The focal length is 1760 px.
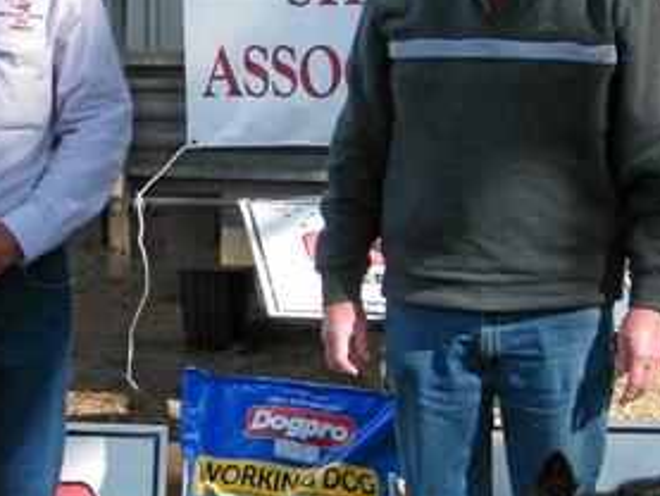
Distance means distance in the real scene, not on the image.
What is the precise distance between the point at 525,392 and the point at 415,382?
0.20 m

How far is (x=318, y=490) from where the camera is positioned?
4.16 m

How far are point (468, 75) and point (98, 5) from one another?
2.30ft

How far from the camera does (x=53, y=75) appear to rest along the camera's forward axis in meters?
3.19

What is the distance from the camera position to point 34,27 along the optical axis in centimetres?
313

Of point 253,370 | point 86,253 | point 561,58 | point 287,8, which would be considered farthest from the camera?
point 86,253

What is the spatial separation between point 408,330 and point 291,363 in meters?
3.77

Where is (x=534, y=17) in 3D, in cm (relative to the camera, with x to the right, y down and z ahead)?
(36, -40, 312)

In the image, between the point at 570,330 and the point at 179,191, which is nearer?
the point at 570,330

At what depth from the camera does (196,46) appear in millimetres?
5434

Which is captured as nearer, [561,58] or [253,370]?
[561,58]

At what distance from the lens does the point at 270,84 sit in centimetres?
547

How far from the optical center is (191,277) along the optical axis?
692 centimetres

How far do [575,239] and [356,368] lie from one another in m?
0.58

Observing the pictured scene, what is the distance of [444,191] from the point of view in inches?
126

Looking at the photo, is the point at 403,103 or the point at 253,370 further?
the point at 253,370

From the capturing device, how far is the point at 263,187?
5.58m

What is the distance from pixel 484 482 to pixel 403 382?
26cm

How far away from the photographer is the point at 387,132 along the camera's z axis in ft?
11.0

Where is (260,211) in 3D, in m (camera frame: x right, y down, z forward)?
(-0.21, -0.11, 5.35)

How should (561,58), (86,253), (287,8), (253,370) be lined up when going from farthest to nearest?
(86,253)
(253,370)
(287,8)
(561,58)

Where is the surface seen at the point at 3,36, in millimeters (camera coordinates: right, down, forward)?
(-580, -375, 3100)

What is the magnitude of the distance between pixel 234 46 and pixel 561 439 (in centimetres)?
243
